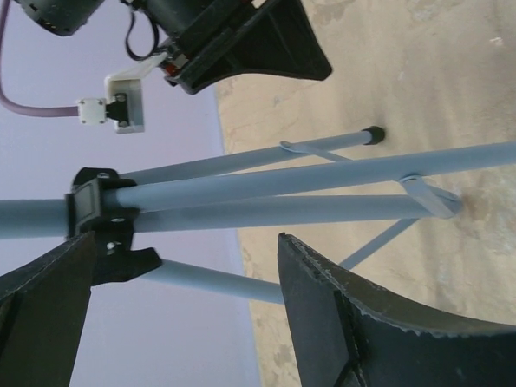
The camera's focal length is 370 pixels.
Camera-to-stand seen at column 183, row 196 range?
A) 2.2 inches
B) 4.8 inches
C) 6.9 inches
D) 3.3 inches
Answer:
C)
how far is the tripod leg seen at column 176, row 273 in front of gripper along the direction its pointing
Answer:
0.8 inches.
